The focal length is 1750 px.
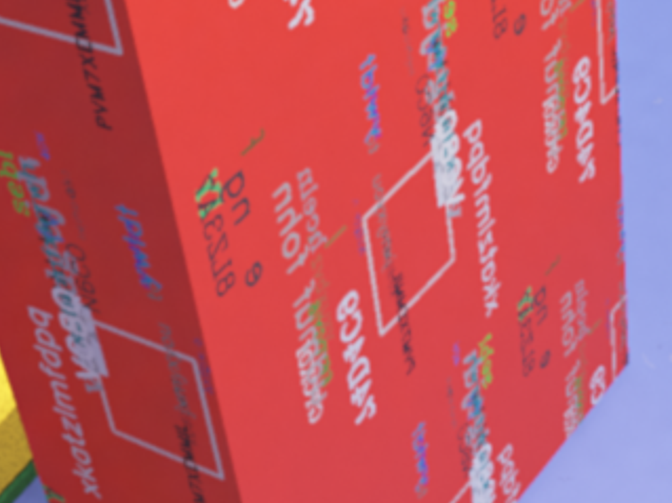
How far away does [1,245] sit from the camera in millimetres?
337

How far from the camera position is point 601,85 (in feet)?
1.381

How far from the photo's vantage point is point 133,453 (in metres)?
0.353

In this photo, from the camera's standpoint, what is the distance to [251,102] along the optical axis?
307 mm

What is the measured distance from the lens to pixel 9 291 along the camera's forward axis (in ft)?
1.133
